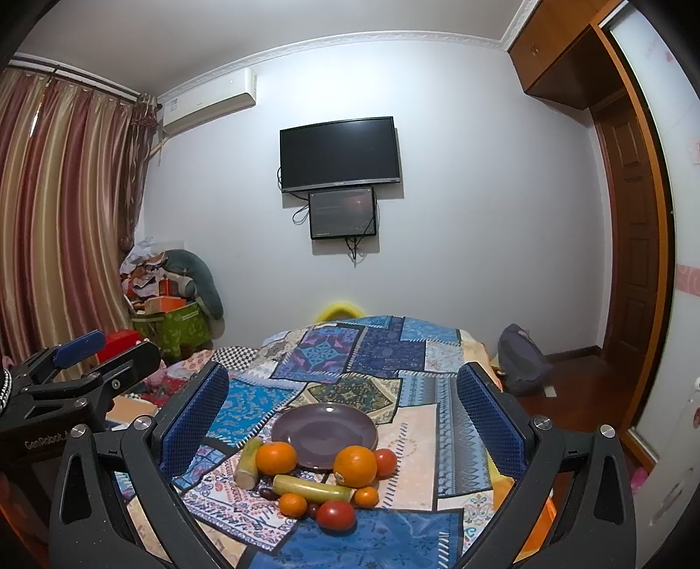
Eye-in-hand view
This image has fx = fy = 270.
Query: Along the viewing direction, how far away is pixel <250, 377>? Give it in meters. No need to be exact. Number only.
Result: 0.7
Query: Quick check: how far is pixel <305, 105> from pixel <288, 286>? Give it in meters. No need to be exact. Number only.
Result: 1.3
Query: Tell me if pixel <232, 239> is beyond 3 meters from the camera.
Result: no
Query: I want the one farther from the camera, pixel <209, 258> or pixel <305, 105>.
Result: pixel <209, 258>
Query: I want to know how far pixel <288, 286> is from the camera. Give it in meters. No need to be exact. Number only.
Result: 1.7
Query: Camera distance of pixel <530, 293>? Give it in meters. No need to be exact. Number only.
Result: 1.5
Query: Estimate depth: pixel <197, 309>. Give it in meters. No need to be exact. Number only.
Result: 1.7
